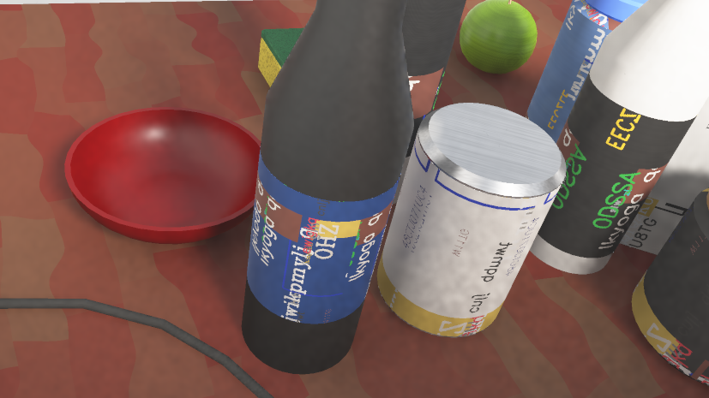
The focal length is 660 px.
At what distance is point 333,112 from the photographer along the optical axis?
23.4 centimetres

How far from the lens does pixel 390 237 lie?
1.164 feet

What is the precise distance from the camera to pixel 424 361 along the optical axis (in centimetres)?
34.7

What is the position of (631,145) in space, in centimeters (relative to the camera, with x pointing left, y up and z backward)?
(-15.1, 2.9, -35.6)

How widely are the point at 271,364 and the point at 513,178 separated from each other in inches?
5.84

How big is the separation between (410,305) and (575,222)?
0.121 metres

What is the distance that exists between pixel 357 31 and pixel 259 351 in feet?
0.573

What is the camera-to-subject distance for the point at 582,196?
1.264 ft

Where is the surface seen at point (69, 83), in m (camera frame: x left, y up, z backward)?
(0.208, 0.084, -0.480)

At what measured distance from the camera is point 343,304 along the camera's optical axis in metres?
0.300

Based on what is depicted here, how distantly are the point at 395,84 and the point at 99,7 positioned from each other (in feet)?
1.411

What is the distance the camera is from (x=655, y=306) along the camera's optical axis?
37.2 cm

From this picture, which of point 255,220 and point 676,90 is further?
point 676,90

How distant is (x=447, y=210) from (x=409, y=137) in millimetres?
62

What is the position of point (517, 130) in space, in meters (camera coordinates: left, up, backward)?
(-0.082, 0.034, -0.328)

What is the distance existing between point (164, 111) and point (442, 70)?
17.9cm

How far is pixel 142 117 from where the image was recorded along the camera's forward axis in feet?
1.370

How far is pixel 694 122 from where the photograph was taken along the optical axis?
386 millimetres

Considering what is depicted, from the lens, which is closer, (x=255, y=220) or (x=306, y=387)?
(x=255, y=220)

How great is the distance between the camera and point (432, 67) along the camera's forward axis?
14.71 inches
